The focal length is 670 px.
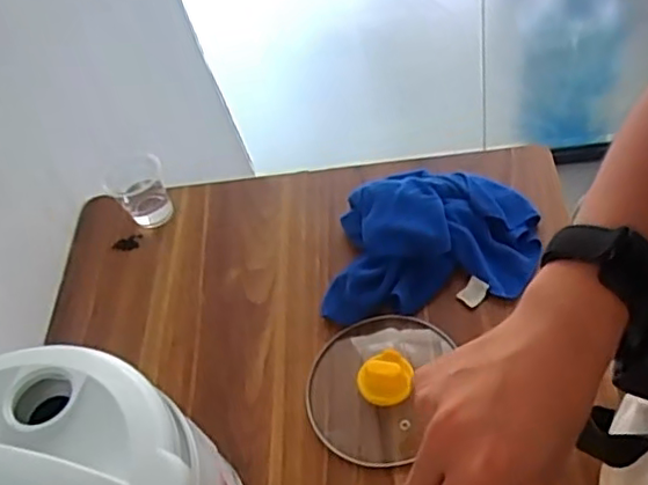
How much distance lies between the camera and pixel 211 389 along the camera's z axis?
0.72 meters

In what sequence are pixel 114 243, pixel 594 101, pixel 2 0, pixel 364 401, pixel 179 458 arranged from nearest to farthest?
1. pixel 179 458
2. pixel 364 401
3. pixel 114 243
4. pixel 2 0
5. pixel 594 101

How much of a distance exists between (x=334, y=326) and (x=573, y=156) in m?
1.29

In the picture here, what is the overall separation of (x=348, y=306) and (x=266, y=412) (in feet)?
0.45

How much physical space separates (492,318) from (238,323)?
28.0 centimetres

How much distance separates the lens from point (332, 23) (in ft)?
5.47

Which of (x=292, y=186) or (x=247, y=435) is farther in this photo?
(x=292, y=186)

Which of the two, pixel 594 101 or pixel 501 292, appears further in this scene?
pixel 594 101

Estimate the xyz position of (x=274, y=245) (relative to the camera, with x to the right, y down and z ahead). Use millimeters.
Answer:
(-56, 5, 840)

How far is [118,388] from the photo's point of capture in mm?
500

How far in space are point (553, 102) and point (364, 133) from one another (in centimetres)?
56.8

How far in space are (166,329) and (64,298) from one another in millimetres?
185

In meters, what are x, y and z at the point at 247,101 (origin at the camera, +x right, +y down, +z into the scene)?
(-0.191, -0.374, 1.845)

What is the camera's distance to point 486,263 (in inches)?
28.35

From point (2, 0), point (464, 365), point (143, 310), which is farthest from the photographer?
point (2, 0)

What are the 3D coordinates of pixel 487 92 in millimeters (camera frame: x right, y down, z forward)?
(400, -365, 1596)

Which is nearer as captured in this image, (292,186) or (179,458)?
(179,458)

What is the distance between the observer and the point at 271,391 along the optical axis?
27.72 inches

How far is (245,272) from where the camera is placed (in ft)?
2.69

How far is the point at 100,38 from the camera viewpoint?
1.58 meters

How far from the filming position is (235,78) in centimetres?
177.8

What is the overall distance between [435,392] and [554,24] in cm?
143.5

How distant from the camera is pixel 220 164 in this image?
1925 mm
